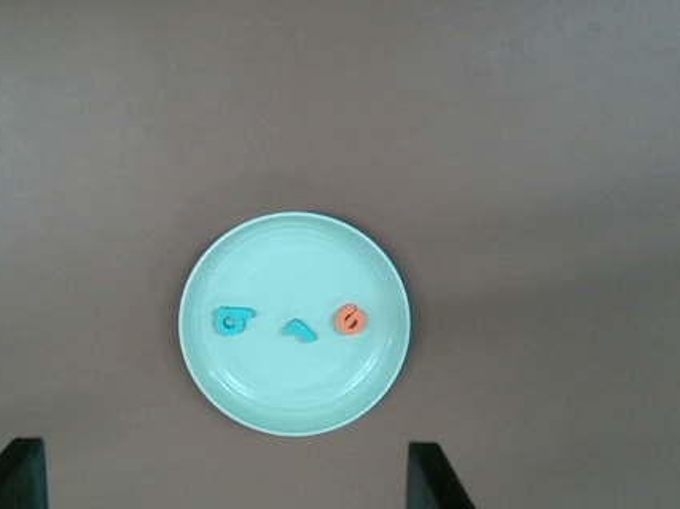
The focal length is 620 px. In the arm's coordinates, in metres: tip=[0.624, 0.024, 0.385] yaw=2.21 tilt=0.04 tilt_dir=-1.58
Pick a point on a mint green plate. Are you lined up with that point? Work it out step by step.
Mint green plate: at (289, 268)
Spot straight below the gripper: (272, 260)
Error right in the image: about 0.015 m
Error up in the image: about -0.007 m
Image right, in the arm's axes = (cos(yaw), sin(yaw)) = (cos(2.21), sin(2.21)) = (-0.597, 0.803)
Image up, in the arm's axes = (-sin(yaw), cos(yaw)) = (-0.803, -0.597)
Move = error right * image right + error up * image up = 0.015 * (-0.597, 0.803) + (-0.007) * (-0.803, -0.597) = (-0.003, 0.016) m
Target = tip + move = (0.624, 0.024) + (-0.003, 0.016) = (0.621, 0.040) m
Distance to move = sqrt((-0.003)^2 + 0.016^2) = 0.016 m
Lined up (within 0.02 m)? 0.016 < 0.02, so yes
